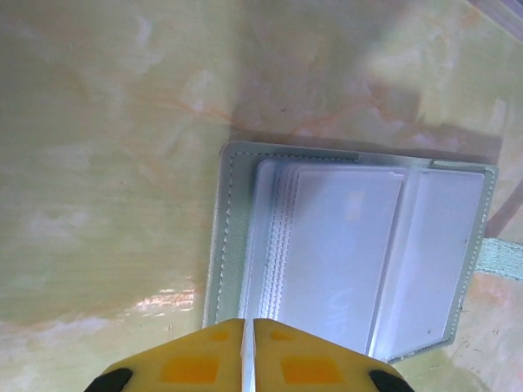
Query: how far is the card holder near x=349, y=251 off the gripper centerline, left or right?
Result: Right by 3.7 cm
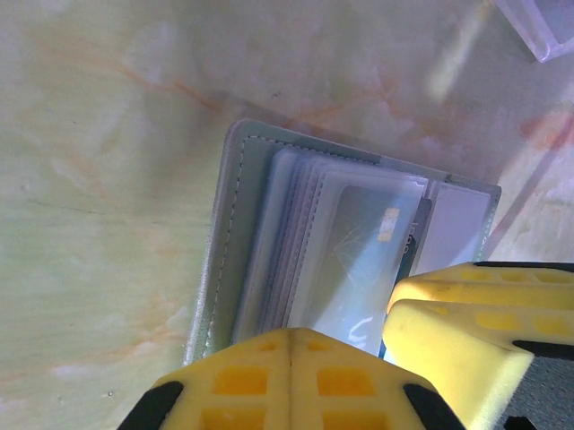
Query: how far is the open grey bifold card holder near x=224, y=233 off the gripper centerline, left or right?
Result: Left by 1.6 cm
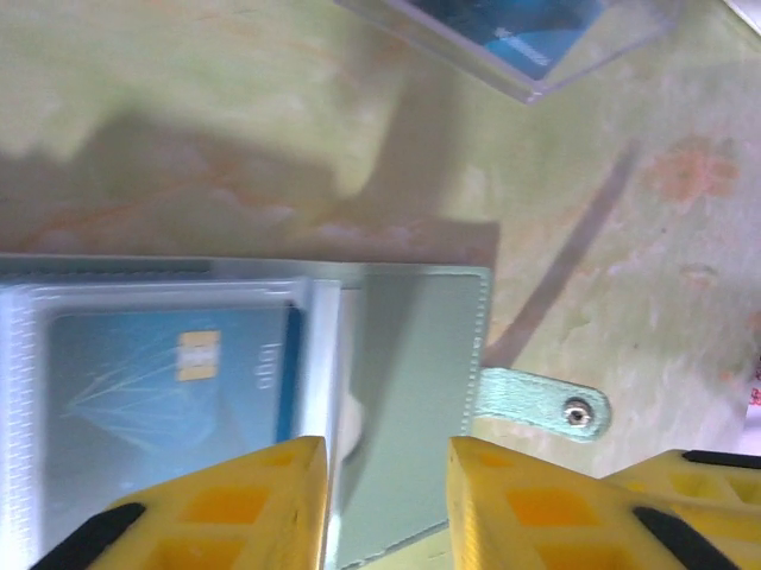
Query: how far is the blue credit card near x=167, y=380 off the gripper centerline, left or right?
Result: Left by 4.6 cm
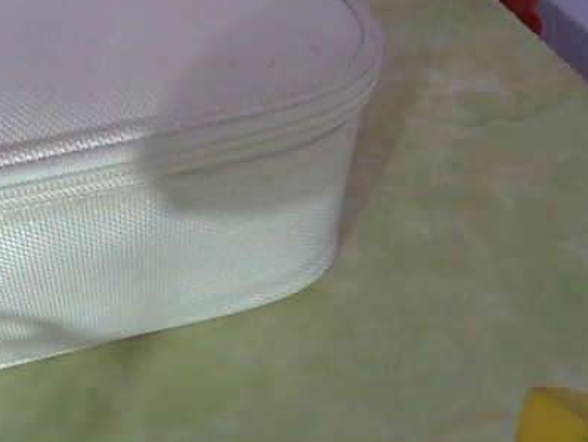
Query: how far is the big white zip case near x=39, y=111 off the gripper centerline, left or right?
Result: Left by 4.9 cm
